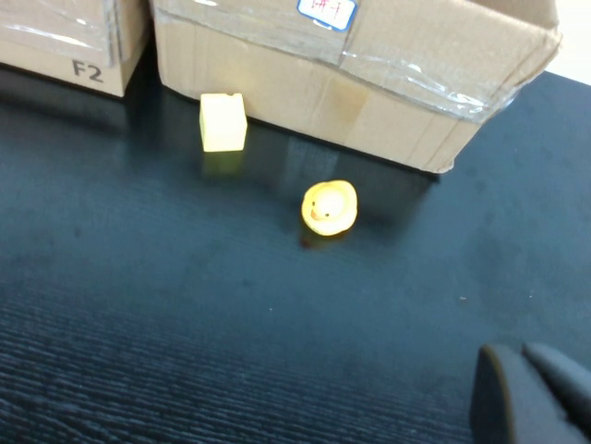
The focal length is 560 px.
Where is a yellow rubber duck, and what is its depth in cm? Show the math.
Location: (329, 205)
Edge pixels: (302, 208), (356, 208)
Span in the image = 356 - 302 = 54 px
Physical span ~ 4.6 cm
Depth = focal length * physical span / span in the image = 560 * 4.6 / 54 = 47.7 cm
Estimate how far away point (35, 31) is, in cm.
44.7
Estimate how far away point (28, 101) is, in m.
0.487
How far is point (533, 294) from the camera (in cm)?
50.5
